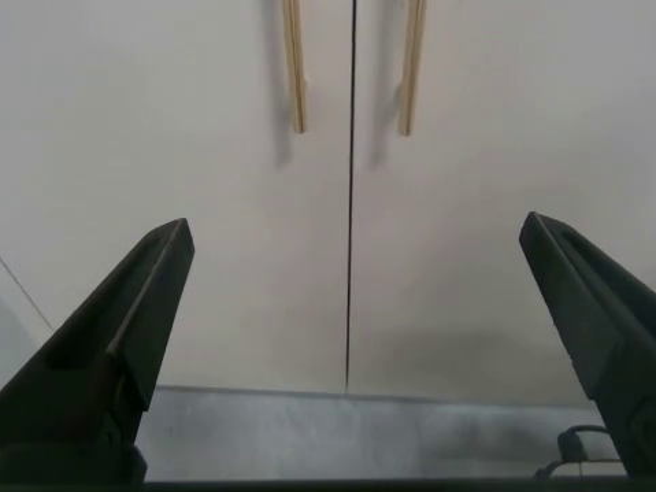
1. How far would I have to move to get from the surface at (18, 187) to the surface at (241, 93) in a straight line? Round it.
Roughly 25 cm.
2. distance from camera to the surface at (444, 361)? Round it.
I'd say 61 cm.
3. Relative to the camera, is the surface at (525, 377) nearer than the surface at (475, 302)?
No
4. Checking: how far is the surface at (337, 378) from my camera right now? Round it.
Its depth is about 66 cm.
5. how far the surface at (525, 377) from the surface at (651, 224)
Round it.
Roughly 30 cm.
